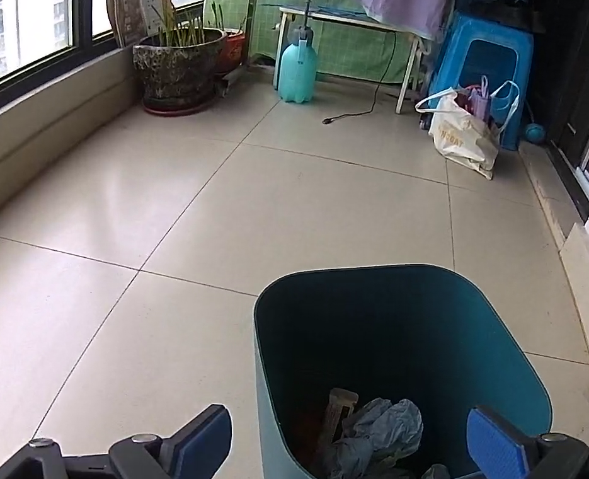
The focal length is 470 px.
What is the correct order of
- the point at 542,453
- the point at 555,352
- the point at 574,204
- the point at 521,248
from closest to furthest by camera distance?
the point at 542,453 → the point at 555,352 → the point at 521,248 → the point at 574,204

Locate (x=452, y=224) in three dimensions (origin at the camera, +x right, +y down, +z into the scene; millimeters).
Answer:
(379, -41, 1084)

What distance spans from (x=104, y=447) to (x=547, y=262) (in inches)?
39.27

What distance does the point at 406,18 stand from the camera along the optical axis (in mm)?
1382

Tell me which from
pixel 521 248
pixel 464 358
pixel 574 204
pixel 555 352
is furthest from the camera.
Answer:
pixel 574 204

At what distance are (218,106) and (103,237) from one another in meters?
0.802

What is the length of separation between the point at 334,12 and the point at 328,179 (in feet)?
2.420

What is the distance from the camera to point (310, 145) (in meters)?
1.364

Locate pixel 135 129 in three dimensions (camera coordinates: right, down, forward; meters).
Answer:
(-0.498, -0.350, 1.377)

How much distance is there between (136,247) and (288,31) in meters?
1.131

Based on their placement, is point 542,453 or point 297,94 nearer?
point 542,453

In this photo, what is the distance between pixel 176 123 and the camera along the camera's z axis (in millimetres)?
1428

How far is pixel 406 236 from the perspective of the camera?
1.018 metres

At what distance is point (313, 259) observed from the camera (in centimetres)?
92.1

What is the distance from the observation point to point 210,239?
3.106ft

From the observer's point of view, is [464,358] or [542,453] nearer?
[542,453]

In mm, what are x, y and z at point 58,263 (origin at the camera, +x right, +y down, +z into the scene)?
(-475, 35, 852)

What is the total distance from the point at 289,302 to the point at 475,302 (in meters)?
0.181

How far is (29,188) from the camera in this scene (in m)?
1.074

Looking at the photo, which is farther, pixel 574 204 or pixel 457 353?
pixel 574 204

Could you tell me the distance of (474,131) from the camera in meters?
1.273

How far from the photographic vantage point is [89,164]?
1184 mm

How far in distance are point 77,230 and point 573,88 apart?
1.561m
